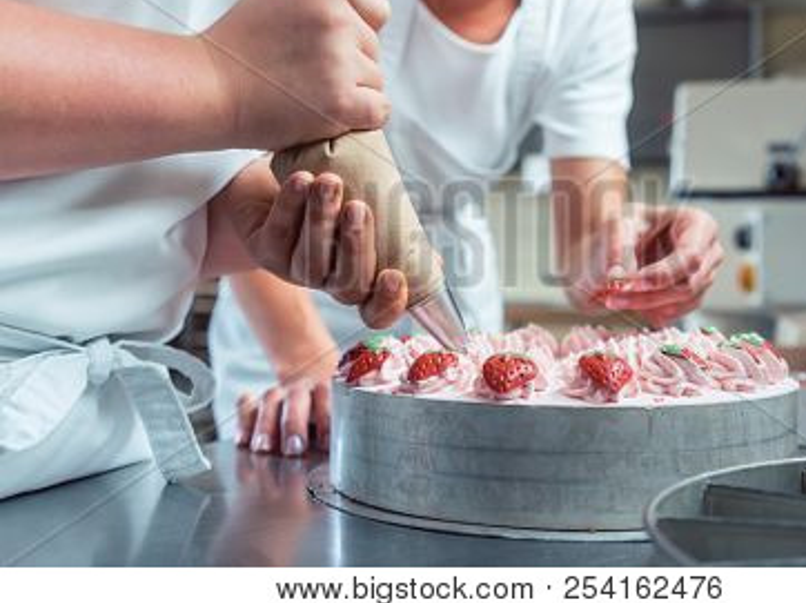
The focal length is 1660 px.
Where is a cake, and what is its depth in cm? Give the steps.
Position in the image: (553, 423)
Endpoints: (335, 441), (793, 406)
Apparent size = √((793 − 335)² + (441 − 406)²) = 459 px
Real size ≈ 27.5 cm
Distance from the camera = focal length × real size ÷ apparent size = 1660 × 27.5 ÷ 459 = 99.5 cm
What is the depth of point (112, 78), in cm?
93.1
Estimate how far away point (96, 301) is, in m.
1.056
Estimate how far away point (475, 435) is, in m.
0.982
